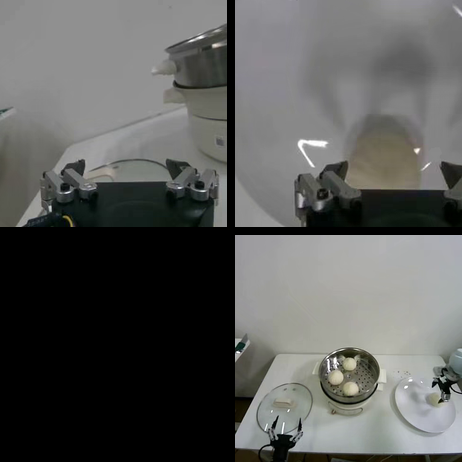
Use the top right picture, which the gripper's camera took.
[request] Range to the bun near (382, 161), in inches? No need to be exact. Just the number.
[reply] 11
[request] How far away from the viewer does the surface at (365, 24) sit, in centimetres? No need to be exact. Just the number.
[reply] 26
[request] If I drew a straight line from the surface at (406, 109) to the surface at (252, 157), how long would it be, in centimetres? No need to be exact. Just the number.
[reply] 17
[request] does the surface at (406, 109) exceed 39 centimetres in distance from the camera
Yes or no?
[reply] No.
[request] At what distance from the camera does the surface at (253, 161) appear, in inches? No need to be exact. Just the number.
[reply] 11
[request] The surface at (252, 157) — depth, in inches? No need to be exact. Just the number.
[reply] 11
